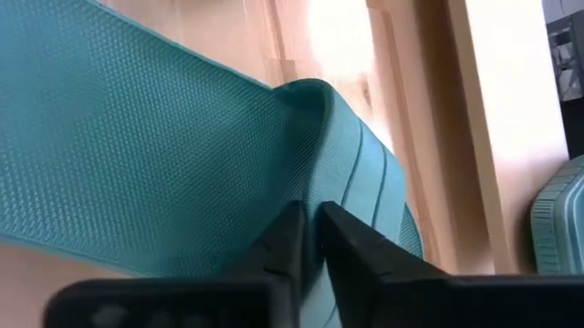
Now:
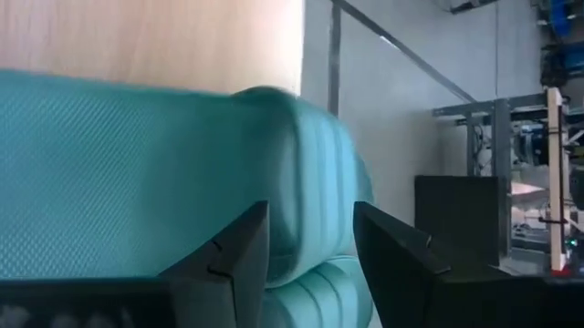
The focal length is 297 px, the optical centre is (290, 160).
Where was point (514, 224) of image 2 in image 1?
out of view
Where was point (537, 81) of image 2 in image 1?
out of view
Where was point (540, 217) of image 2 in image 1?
out of view
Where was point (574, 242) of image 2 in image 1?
out of view
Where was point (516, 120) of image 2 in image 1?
out of view
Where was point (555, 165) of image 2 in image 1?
out of view
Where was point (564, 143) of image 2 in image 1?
out of view
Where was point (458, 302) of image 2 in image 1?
on the gripper
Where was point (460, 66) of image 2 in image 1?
out of view
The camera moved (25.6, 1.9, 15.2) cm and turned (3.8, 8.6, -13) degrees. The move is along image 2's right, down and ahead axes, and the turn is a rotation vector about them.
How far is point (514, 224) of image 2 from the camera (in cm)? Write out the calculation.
Same point in image 1: out of view, so can't triangulate
Depth by eye ≈ 219.6 cm
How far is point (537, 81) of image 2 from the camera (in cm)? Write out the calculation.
Same point in image 1: out of view, so can't triangulate
Depth by eye ≈ 535.1 cm
